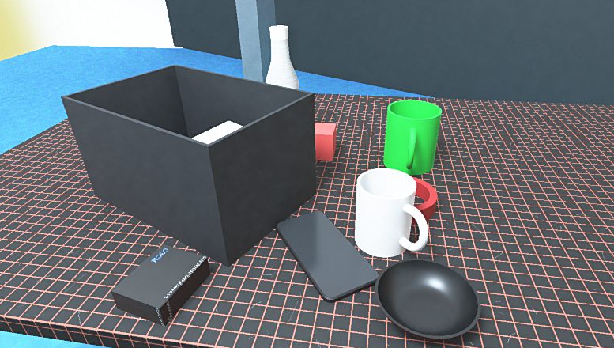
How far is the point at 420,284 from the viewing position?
1.495 ft

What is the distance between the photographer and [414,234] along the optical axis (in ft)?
1.78

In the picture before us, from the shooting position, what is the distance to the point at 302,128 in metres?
0.55

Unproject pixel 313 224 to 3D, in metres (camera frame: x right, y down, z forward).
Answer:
(0.009, 0.071, 0.556)

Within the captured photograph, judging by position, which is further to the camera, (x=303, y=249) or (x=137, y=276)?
(x=303, y=249)

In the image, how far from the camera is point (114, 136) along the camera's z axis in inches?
20.50

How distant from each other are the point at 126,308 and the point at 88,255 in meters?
0.13

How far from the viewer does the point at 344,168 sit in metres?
0.71

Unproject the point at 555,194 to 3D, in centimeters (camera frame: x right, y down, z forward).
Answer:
(39.7, 3.2, 61.7)

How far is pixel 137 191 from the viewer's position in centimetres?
55.4

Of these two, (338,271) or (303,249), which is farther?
(303,249)

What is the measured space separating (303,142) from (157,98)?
0.30 m

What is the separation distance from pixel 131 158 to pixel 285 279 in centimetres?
25.7

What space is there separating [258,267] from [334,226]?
0.398 ft

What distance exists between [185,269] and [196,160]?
0.421ft

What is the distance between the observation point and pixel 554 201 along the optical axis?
0.60 meters

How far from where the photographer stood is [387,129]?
0.68 m

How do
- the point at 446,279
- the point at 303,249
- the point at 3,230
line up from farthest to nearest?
1. the point at 3,230
2. the point at 303,249
3. the point at 446,279

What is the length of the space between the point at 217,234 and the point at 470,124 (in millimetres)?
633

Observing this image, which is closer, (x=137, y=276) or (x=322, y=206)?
(x=137, y=276)

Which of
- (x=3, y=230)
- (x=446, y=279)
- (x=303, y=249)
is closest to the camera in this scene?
(x=446, y=279)

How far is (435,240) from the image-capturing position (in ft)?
1.74

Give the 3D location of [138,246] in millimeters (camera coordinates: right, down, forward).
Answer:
(-228, 98, 539)
